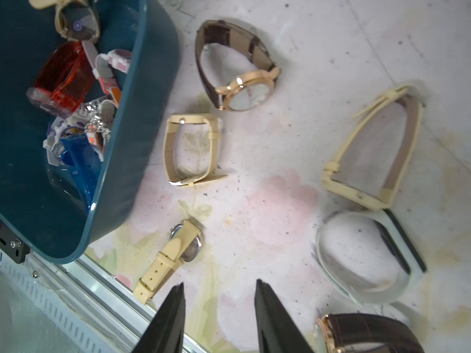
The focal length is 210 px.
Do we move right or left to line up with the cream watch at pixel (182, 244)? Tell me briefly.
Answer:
Left, no doubt.
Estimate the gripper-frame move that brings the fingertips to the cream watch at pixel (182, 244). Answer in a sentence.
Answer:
You'd move 3.5 centimeters to the left, 4.8 centimeters down and 8.3 centimeters forward.
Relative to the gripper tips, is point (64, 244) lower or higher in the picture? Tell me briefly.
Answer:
In the picture, point (64, 244) appears higher than the gripper tips.
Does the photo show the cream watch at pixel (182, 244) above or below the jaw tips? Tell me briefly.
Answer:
In the photo, the cream watch at pixel (182, 244) is above the jaw tips.
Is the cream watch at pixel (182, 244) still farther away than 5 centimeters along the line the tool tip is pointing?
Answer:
yes
